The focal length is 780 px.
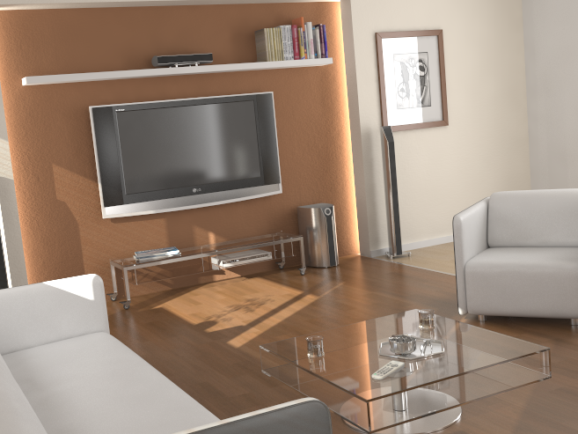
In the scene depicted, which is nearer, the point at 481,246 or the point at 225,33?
the point at 481,246

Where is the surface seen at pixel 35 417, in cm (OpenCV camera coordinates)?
(-66, 52, 199)

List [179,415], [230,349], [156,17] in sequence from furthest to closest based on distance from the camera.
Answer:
[156,17], [230,349], [179,415]

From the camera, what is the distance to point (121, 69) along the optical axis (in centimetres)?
617

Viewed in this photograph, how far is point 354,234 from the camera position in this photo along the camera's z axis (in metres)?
7.30

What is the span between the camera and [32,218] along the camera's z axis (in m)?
5.93

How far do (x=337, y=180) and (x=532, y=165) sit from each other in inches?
83.7

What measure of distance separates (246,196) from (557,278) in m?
2.97

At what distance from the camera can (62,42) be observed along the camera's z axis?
19.5ft

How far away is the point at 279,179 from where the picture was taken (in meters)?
6.79

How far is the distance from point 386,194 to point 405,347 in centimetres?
378

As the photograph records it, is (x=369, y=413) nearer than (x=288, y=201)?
Yes

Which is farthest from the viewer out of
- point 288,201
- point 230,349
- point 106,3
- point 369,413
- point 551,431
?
point 288,201

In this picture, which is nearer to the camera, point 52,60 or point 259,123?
point 52,60

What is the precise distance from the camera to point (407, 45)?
7117 mm

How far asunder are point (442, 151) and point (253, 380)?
401 cm

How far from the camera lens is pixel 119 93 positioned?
617 cm

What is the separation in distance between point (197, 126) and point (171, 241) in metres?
0.98

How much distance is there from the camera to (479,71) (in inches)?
296

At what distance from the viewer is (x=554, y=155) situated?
7.62m

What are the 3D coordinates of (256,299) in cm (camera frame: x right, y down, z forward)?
(-25, 62, 585)

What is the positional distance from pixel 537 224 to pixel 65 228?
11.4ft

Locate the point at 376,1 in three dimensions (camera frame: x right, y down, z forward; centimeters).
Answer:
(77, -190, 693)
